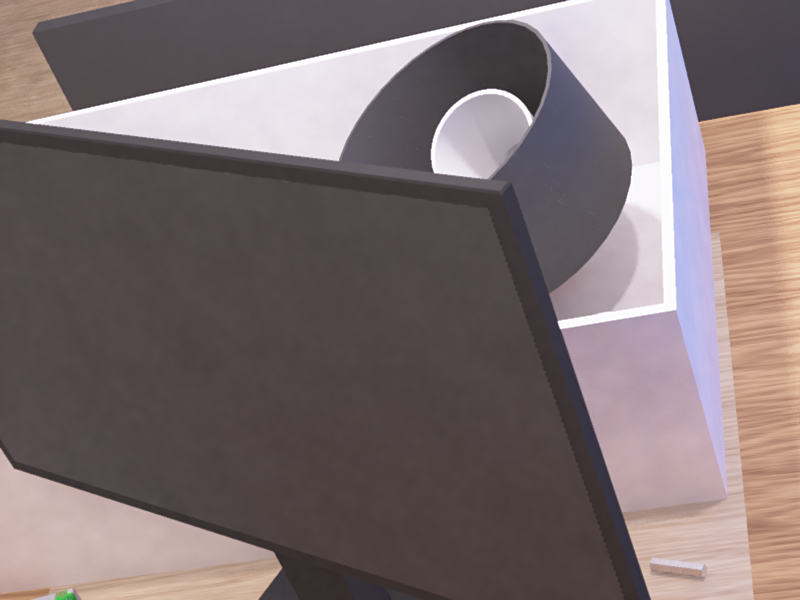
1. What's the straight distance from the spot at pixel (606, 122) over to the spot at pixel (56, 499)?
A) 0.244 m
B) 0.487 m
B
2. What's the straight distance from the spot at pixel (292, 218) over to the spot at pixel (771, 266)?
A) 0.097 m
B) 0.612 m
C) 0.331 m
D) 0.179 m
B
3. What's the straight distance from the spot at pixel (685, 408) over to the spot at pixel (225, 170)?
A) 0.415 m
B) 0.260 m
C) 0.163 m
A
